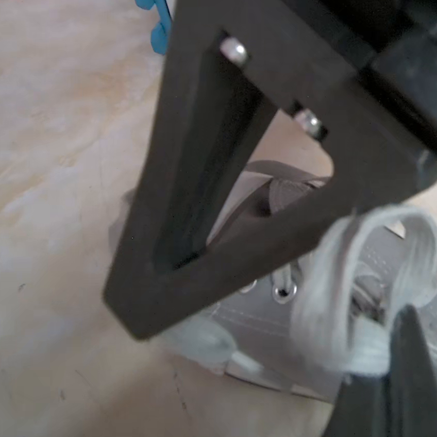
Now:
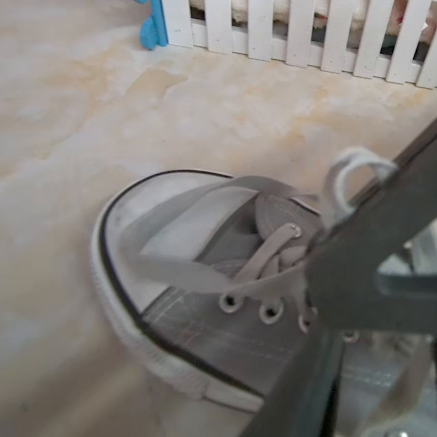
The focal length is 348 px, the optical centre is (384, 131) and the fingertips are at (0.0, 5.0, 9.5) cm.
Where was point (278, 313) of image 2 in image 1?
[289, 291]
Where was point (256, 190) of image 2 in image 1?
[270, 175]
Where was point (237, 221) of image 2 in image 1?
[251, 205]
